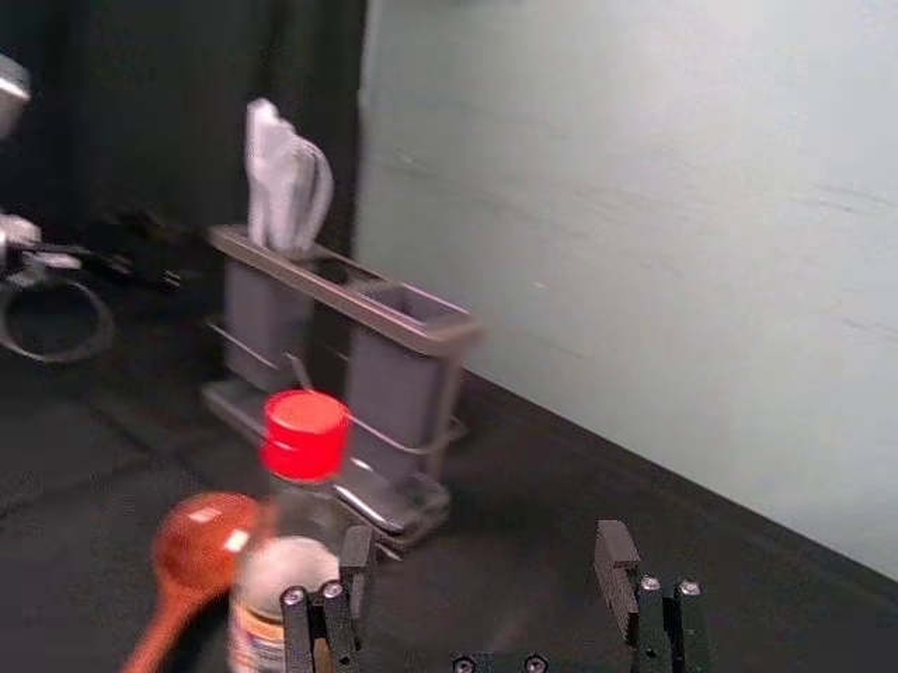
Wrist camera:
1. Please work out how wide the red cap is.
1.1 in
